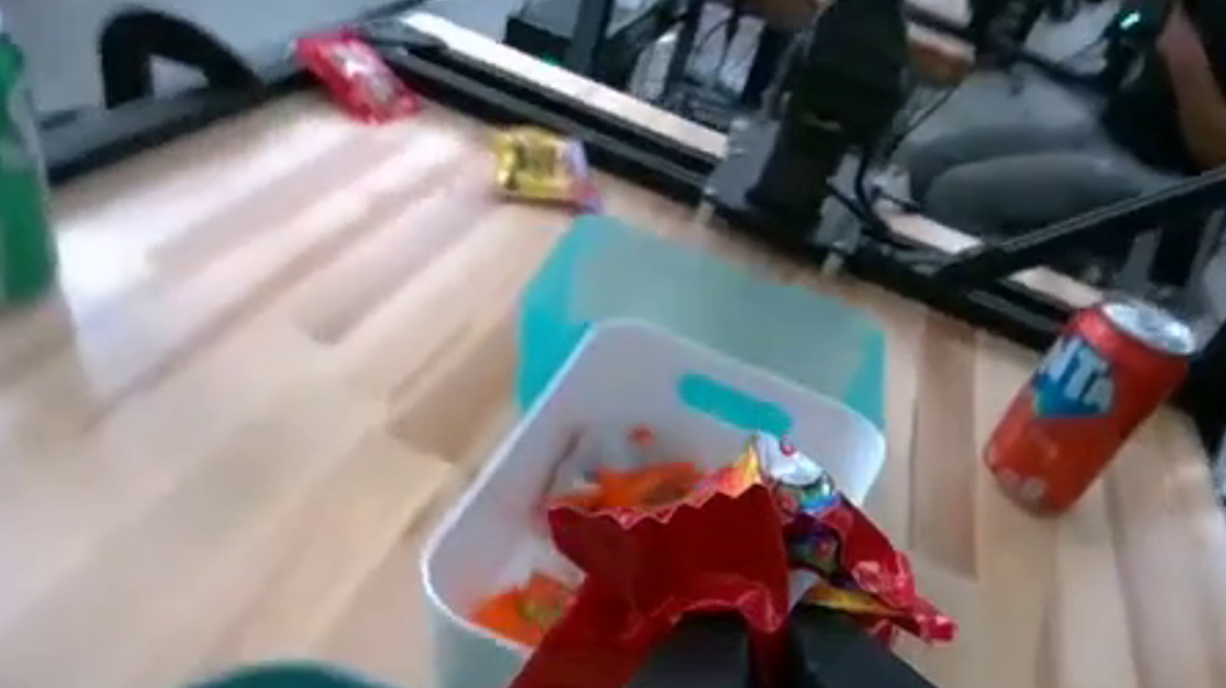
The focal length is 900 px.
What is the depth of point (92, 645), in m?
0.304
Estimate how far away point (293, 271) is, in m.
0.494
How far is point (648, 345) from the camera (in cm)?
40.6
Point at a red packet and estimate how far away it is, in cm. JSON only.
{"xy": [337, 56], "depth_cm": 66.7}
